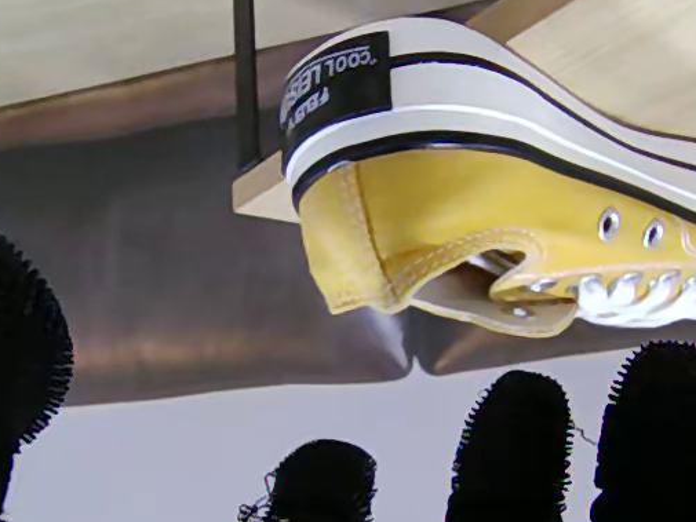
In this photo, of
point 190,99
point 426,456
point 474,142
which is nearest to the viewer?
point 474,142

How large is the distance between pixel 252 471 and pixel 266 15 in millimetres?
276

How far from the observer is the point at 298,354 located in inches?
18.15

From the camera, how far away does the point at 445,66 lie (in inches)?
7.28

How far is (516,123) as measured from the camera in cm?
18.7

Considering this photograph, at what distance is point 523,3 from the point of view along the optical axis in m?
0.19

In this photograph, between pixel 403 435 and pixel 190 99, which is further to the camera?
pixel 190 99

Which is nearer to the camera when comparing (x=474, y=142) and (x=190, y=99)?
(x=474, y=142)

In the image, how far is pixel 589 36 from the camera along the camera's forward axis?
193mm

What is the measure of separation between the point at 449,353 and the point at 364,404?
60 mm

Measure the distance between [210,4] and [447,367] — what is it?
0.841 ft

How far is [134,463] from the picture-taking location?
0.51 meters

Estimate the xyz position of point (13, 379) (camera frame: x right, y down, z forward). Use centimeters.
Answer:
(-3.3, 1.2, 7.7)

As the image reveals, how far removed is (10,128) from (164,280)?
0.601 ft

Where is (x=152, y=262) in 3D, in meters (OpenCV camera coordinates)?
(-0.131, 0.003, 0.524)

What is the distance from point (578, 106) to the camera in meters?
0.20

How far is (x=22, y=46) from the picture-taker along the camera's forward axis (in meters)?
0.51

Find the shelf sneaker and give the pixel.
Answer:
[535,200]
